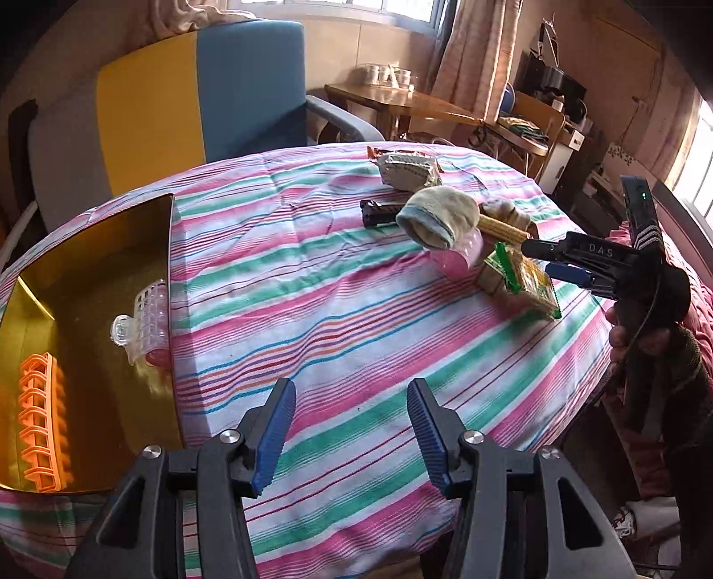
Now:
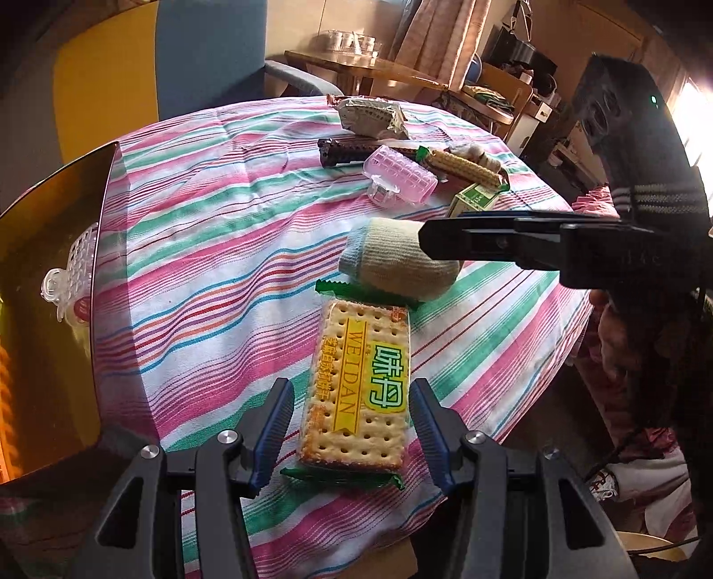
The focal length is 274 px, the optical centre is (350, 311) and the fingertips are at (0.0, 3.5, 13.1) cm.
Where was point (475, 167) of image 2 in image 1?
[504, 227]
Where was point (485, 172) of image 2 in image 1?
[514, 231]
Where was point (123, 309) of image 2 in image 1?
[188, 357]
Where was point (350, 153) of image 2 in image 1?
[389, 215]
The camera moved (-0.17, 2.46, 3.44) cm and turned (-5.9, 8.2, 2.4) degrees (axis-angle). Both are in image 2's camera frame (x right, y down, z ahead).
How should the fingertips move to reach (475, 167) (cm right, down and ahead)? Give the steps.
In image 1: (504, 227)
Lens distortion: too large to triangulate
Depth ≈ 24.4 cm
Right of the camera ≈ 13.5 cm
Down from the camera ≈ -15.5 cm
Offset = (right, down, depth) - fingertips = (13.5, -15.5, 24.4) - (0.0, 3.5, 13.1) = (13.5, -19.0, 11.3) cm
Between the fingers? no
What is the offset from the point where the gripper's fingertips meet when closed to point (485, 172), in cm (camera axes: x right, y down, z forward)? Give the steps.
In image 1: (514, 231)
Lens distortion: too large to triangulate
Depth ≈ 24.5 cm
Right of the camera ≈ 14.8 cm
Down from the camera ≈ -15.2 cm
Offset = (right, down, depth) - fingertips = (14.8, -15.2, 24.5) - (0.0, 3.5, 13.1) = (14.8, -18.7, 11.4) cm
Between the fingers? no
